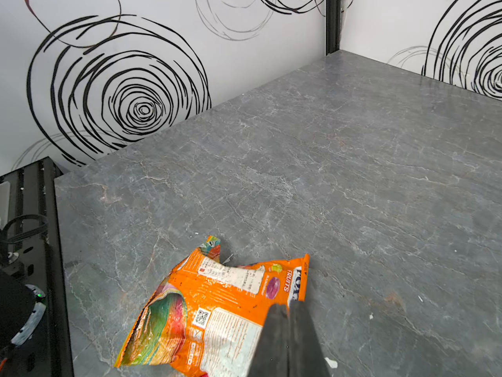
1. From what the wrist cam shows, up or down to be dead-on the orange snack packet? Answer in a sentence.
In the wrist camera image, pointing straight at the orange snack packet requires the gripper to move down.
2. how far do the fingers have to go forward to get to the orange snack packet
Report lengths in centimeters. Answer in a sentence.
The approach depth from the fingertips to the orange snack packet is about 7.5 centimeters.
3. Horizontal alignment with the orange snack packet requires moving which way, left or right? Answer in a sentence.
The orange snack packet lies to the gripper's left.
